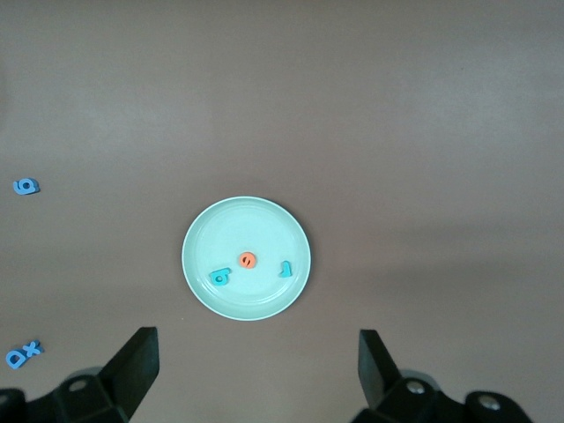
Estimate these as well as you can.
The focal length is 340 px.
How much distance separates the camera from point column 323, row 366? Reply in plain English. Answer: The distance between the lens and point column 323, row 366 is 0.575m.
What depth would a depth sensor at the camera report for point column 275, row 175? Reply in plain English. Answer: In camera coordinates, point column 275, row 175 has a depth of 0.528m.
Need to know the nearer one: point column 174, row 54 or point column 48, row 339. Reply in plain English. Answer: Between point column 174, row 54 and point column 48, row 339, the one more in the foreground is point column 174, row 54.
